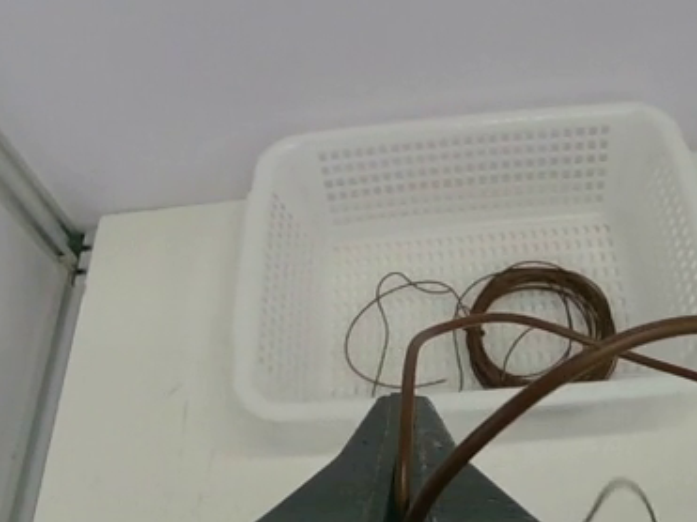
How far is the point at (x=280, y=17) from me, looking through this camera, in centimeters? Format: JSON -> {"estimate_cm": 58.9}
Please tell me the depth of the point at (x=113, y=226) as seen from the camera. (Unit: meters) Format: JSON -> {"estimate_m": 0.767}
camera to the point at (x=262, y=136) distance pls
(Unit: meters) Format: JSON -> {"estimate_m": 0.688}
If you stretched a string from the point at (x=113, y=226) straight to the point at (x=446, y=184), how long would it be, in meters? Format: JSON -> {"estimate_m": 0.341}
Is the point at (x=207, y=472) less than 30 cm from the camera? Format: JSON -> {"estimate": false}
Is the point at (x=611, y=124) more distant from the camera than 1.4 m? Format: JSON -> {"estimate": false}
